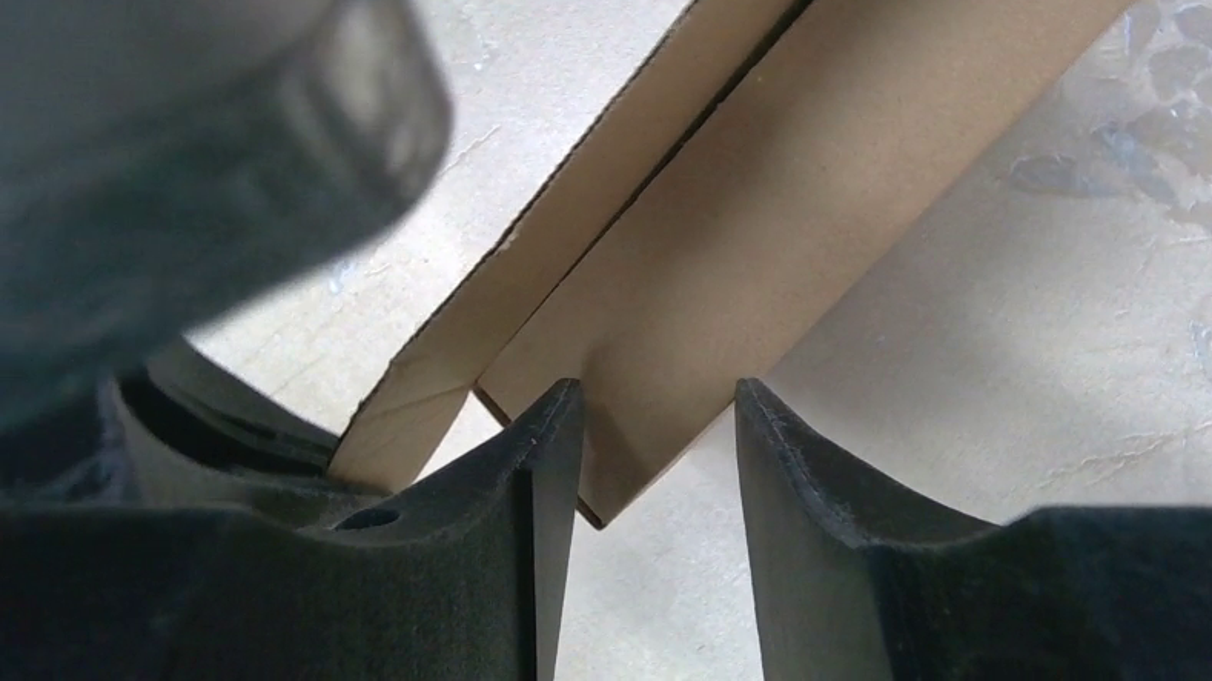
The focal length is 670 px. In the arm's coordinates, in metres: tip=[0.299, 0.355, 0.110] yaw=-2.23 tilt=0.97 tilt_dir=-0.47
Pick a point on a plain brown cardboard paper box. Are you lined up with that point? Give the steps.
Plain brown cardboard paper box: at (947, 26)
Going straight down, the gripper lands at: (661, 390)
Gap right in the picture ≈ 0.063 m
Gap up in the picture ≈ 0.075 m
Picture right, in the arm's axes = (cos(yaw), sin(yaw)) = (cos(-2.23), sin(-2.23)) = (-0.612, -0.790)
Picture up, in the arm's axes = (-sin(yaw), cos(yaw)) = (0.790, -0.612)
Move = gap right × picture right + gap up × picture up = 0.063 × (-0.612, -0.790) + 0.075 × (0.790, -0.612) = (0.021, -0.096) m
Goal = tip + move = (0.299, 0.355) + (0.021, -0.096) = (0.320, 0.259) m
Distance to move = √(0.021² + (-0.096)²) = 0.098 m
Lined up (within 0.02 m)? 0.098 ≥ 0.02, so no
